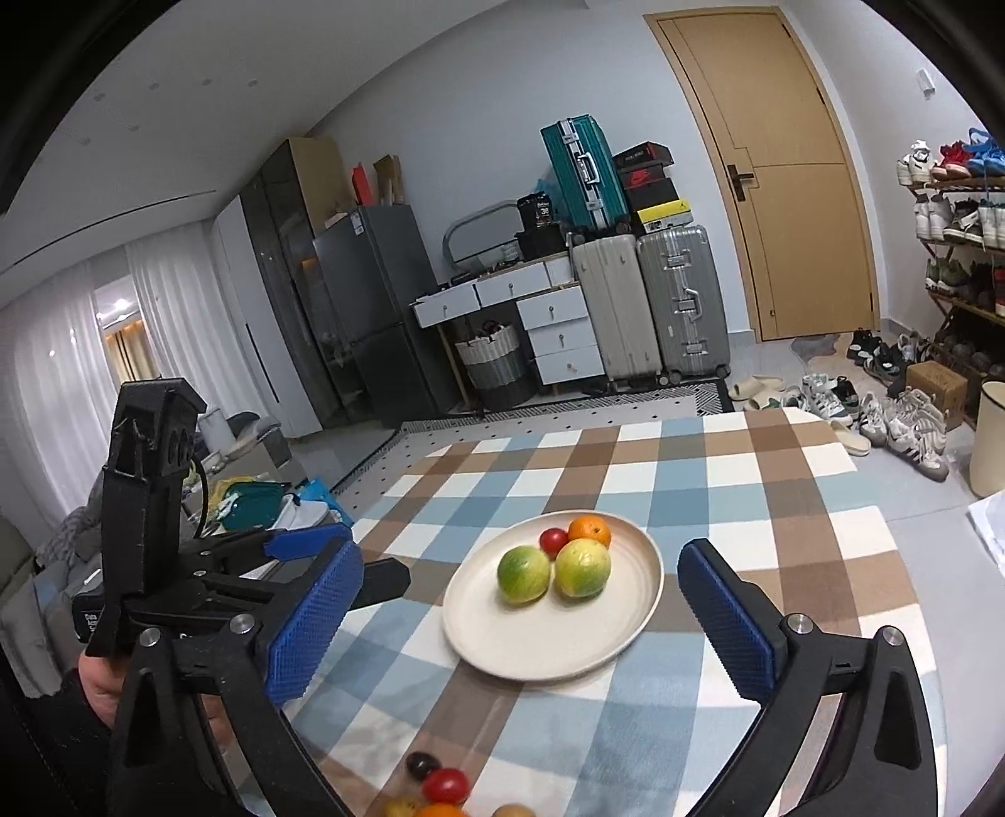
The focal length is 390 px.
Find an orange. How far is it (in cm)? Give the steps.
Location: (588, 526)
Endpoints: (570, 525), (610, 532)
Span in pixels = √((610 - 570)² + (532 - 525)²) = 41 px
Real span ≈ 3.9 cm
Distance from the camera = focal length × real span / span in pixels = 390 × 3.9 / 41 = 37.1 cm
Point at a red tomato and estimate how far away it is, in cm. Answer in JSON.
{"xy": [553, 534], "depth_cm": 36.4}
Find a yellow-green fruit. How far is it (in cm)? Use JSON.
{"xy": [584, 560], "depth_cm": 30.0}
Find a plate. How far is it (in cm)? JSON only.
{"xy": [549, 639], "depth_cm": 28.5}
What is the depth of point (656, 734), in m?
0.18
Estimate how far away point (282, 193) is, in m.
2.04
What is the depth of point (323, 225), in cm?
212.4
